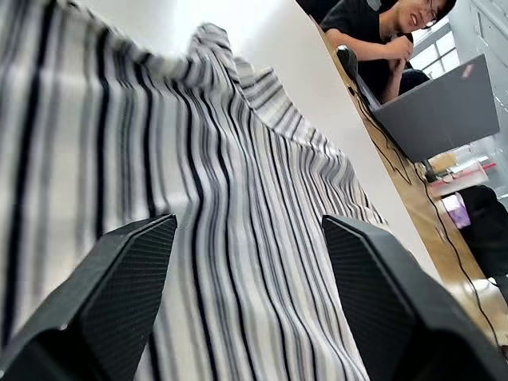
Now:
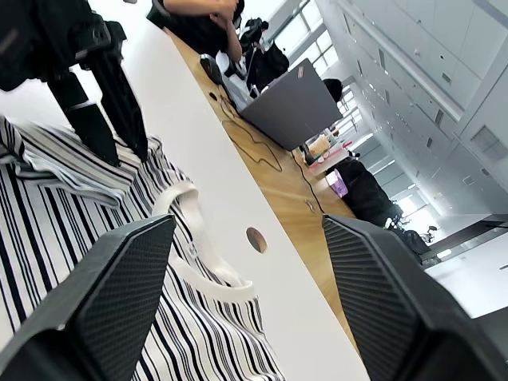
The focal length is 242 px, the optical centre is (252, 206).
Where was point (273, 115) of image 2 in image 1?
[412, 119]
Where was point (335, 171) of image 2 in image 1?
[458, 196]
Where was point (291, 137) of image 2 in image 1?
[420, 148]
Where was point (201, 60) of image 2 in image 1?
[339, 51]
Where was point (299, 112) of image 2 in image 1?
[445, 118]
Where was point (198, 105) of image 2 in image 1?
[344, 98]
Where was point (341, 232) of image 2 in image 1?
on the gripper
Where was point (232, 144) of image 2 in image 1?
[373, 146]
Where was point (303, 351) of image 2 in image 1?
out of view
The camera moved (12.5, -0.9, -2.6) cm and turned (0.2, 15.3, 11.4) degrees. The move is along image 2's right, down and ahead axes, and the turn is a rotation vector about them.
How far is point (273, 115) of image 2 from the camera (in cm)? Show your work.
In image 1: (412, 119)
Lens distortion: small
With the camera's turn undone = (412, 119) rotated by (-0.2, -15.3, -11.4) degrees = (315, 109)
Disparity in x = 315 - 273 = 42 px
Pixels from centre = 315 - 252 = 63 px
Depth = (focal length · move right - pixels from centre · move ahead) / disparity = (242 · 12.5 - 63 · (-2.6)) / 42 = (3025 - (-163.8)) / 42 = 3188.8 / 42 = 75.9 cm
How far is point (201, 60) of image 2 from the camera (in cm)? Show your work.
In image 1: (339, 51)
Lens distortion: small
With the camera's turn undone = (339, 51) rotated by (-0.2, -15.3, -11.4) degrees = (241, 51)
Disparity in x = 241 - 201 = 40 px
Pixels from centre = 241 - 252 = -11 px
Depth = (focal length · move right - pixels from centre · move ahead) / disparity = (242 · 12.5 - (-11) · (-2.6)) / 40 = (3025 - 28.6) / 40 = 2996.4 / 40 = 74.9 cm
